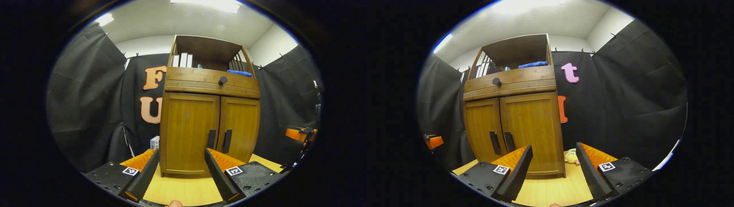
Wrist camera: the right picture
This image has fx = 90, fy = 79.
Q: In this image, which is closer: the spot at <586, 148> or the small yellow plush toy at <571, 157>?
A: the spot at <586, 148>
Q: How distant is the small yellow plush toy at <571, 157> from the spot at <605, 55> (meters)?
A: 1.359 meters
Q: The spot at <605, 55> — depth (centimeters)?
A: 86.0 centimeters
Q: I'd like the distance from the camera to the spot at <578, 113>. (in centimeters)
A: 100.6 centimeters
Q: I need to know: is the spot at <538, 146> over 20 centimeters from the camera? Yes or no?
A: yes
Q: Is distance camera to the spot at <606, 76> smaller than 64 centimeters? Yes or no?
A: no
